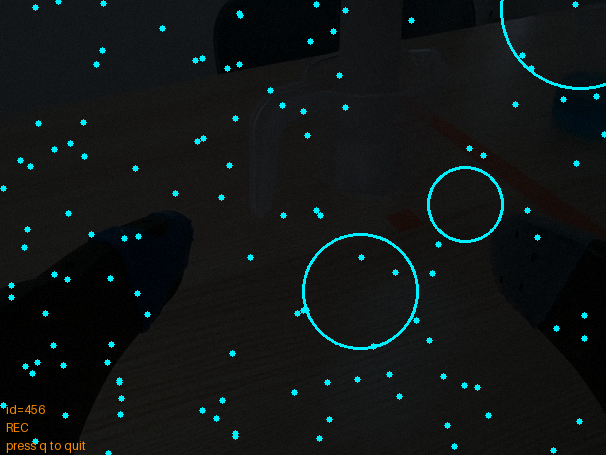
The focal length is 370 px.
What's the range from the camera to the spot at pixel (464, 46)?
Approximately 0.536 m.
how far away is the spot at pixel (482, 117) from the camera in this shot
The depth is 0.366 m.
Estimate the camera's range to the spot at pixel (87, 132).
I'd estimate 0.417 m.
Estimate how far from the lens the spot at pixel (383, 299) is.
It's 0.211 m away.
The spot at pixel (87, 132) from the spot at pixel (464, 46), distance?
About 0.516 m apart.
